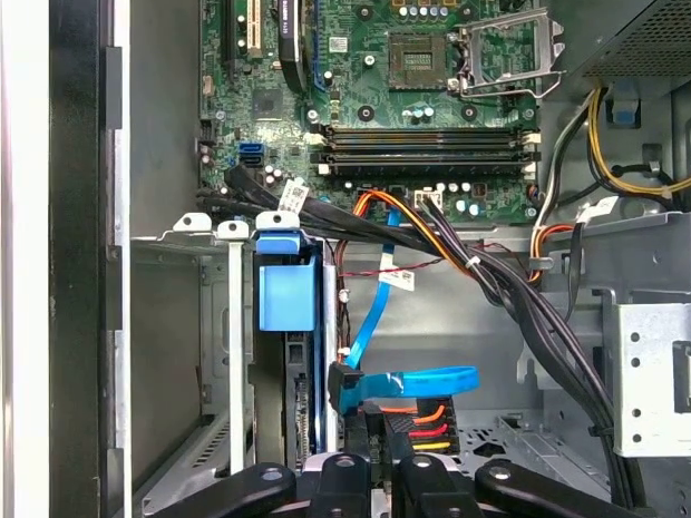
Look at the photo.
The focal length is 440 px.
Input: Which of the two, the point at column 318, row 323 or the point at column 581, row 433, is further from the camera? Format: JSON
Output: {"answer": "point at column 581, row 433"}
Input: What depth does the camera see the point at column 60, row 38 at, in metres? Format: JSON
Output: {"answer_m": 0.162}
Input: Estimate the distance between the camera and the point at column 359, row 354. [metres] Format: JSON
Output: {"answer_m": 0.261}
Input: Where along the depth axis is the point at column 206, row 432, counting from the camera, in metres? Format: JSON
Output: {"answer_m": 0.270}
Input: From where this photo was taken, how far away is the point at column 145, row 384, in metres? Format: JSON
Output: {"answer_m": 0.225}
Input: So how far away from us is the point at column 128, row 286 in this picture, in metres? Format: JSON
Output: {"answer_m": 0.167}
